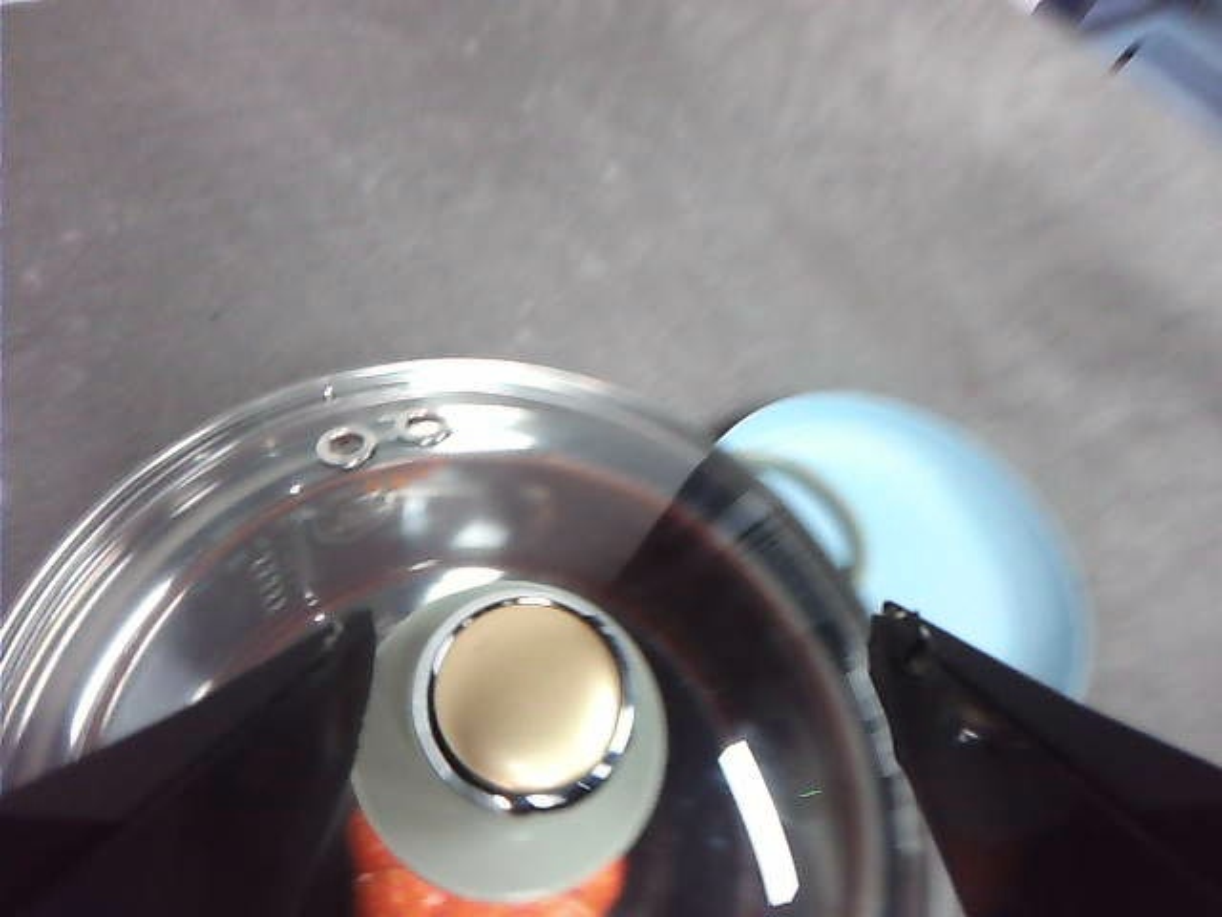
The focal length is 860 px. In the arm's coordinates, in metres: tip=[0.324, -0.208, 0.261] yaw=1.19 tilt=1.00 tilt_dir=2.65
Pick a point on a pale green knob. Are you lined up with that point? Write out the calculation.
Pale green knob: at (518, 734)
Spot straight below the gripper: (577, 750)
Error right in the image ≈ -0.013 m
Error up in the image ≈ 0.002 m
Image right, in the arm's axes = (cos(yaw), sin(yaw)) = (cos(1.19), sin(1.19)) = (0.372, 0.928)
Image up, in the arm's axes = (-sin(yaw), cos(yaw)) = (-0.928, 0.372)
Move = error right × image right + error up × image up = -0.013 × (0.372, 0.928) + 0.002 × (-0.928, 0.372) = (-0.007, -0.011) m
Target = tip + move = (0.324, -0.208) + (-0.007, -0.011) = (0.317, -0.219) m
Length of the move = √((-0.007)² + (-0.011)²) = 0.013 m
Lined up (within 0.02 m)? 0.013 < 0.02, so yes
